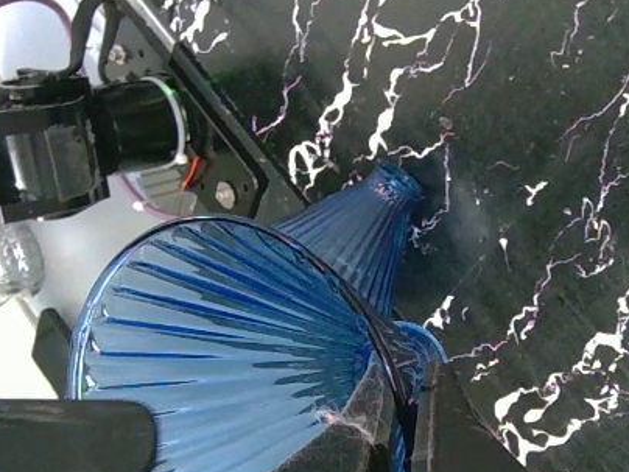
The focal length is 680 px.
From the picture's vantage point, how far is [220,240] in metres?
0.159

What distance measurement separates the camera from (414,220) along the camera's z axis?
1.267ft

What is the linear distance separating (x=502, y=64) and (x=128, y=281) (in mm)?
219

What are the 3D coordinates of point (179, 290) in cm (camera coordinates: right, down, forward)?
(-3.1, 1.3, 16.9)

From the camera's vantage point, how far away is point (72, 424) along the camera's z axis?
0.127m

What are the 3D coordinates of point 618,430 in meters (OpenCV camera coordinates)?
(0.154, 0.098, 0.315)

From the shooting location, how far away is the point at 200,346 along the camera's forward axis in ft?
0.583

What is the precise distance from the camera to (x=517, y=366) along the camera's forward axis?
0.355 m

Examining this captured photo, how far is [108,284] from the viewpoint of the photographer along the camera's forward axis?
0.543 ft

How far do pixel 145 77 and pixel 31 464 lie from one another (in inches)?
17.44

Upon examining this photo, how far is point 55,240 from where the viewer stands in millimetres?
825

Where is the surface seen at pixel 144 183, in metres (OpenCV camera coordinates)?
(-0.141, -0.043, 0.621)

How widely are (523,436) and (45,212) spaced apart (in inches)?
12.64

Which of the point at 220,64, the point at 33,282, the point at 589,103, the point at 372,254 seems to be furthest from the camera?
the point at 33,282

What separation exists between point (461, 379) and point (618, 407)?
0.102 meters

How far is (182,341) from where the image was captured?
0.580 feet

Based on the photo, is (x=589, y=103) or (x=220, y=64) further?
(x=220, y=64)

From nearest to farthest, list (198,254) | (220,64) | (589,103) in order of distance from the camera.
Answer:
(198,254) < (589,103) < (220,64)

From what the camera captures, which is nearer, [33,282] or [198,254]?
[198,254]

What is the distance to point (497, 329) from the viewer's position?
36.0 centimetres

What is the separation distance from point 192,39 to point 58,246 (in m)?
0.405

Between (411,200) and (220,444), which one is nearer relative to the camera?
(220,444)

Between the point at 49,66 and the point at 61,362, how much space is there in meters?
0.388
